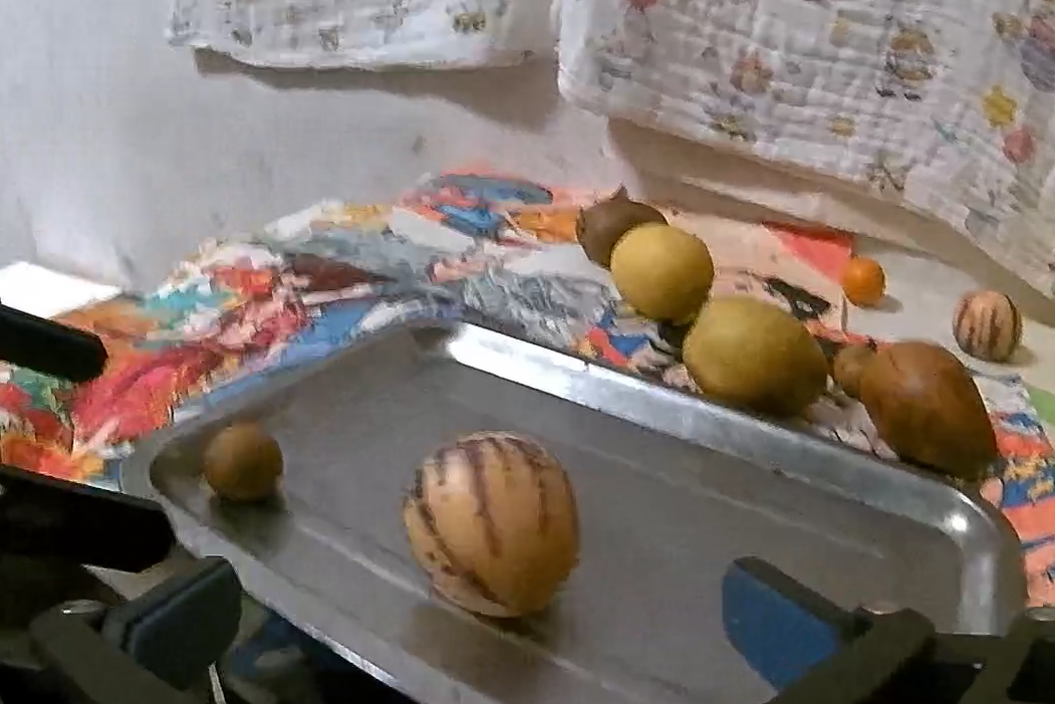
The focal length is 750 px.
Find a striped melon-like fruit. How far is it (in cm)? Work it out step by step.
Position in the image: (492, 513)
Edges: (490, 433), (490, 616)
Apparent span = 616 - 433 = 183 px
True span ≈ 5.3 cm
Depth = focal length · true span / apparent span = 750 · 5.3 / 183 = 21.7 cm
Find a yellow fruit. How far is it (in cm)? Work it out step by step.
Position in the image: (660, 264)
Edges: (610, 260), (711, 285)
Apparent span = √((711 - 610)² + (285 - 260)²) = 104 px
True span ≈ 6.2 cm
Depth = focal length · true span / apparent span = 750 · 6.2 / 104 = 44.7 cm
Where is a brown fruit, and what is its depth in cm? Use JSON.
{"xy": [921, 400], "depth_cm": 29.3}
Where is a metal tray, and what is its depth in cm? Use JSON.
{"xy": [625, 672], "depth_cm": 20.5}
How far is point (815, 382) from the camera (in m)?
0.325
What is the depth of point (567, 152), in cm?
64.3
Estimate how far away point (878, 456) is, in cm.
28.6
